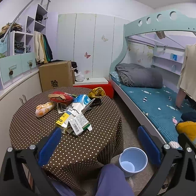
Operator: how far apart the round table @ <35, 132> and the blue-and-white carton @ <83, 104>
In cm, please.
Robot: About 24.2 centimeters
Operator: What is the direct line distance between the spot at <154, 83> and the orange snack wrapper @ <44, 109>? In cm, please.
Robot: About 171.0 centimeters
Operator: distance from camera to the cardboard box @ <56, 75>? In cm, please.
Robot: About 115.2 centimeters
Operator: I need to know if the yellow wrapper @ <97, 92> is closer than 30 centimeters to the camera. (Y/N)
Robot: N
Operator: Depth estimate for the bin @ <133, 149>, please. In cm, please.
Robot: About 67.9 centimeters
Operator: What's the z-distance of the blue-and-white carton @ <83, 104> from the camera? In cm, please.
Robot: About 40.4 centimeters
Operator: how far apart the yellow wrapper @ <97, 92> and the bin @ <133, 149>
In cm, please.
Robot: About 61.3 centimeters
